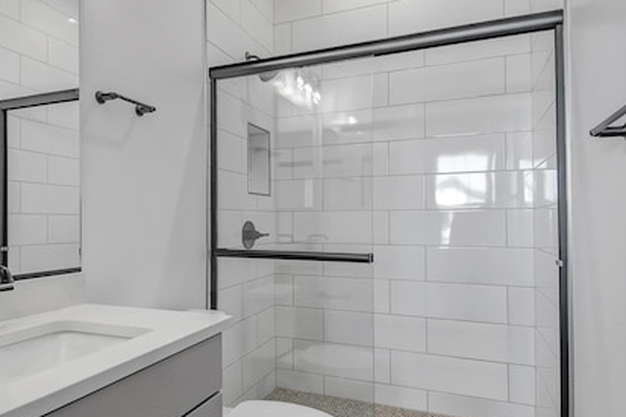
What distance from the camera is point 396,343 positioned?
2467 mm

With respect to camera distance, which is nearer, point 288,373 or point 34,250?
point 34,250

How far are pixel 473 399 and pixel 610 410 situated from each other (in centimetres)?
128

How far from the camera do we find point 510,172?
7.66ft

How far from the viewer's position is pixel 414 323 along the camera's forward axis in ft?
8.02

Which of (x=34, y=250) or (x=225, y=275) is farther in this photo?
(x=225, y=275)

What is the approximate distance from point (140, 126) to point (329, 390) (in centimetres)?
123

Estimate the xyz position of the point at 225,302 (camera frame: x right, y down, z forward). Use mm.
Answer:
(-385, 411, 1972)

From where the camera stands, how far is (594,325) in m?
1.29

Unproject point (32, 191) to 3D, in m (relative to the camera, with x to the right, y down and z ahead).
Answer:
(-0.72, -0.04, 1.13)

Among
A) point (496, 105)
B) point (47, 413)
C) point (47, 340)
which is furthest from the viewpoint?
point (496, 105)

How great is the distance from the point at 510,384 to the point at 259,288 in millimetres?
1319

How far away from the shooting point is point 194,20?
1935 millimetres

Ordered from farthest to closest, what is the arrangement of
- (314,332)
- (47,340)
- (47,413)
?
(314,332)
(47,340)
(47,413)

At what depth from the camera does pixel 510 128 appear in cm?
234

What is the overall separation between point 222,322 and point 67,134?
2.22 ft

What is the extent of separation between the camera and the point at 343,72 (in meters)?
1.80

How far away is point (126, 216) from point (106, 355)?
729 millimetres

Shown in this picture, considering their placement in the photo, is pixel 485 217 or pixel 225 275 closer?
pixel 225 275

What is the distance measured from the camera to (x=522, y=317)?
2283mm

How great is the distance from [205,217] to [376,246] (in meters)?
0.95

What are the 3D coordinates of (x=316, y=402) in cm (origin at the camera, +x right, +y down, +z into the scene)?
(1, 76, 179)

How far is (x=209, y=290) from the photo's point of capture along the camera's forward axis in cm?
196
